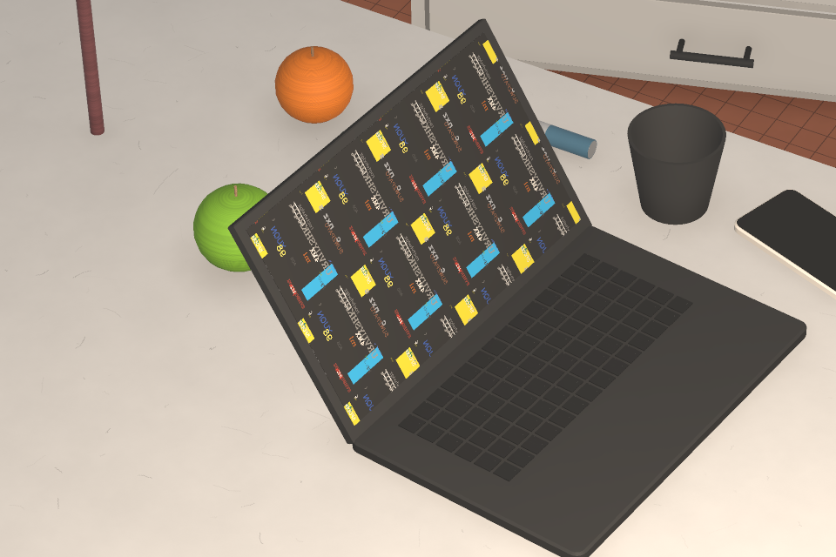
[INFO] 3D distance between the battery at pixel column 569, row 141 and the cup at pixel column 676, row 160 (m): 0.10
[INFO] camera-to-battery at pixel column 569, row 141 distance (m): 3.06
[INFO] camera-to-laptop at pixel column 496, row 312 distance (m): 2.90
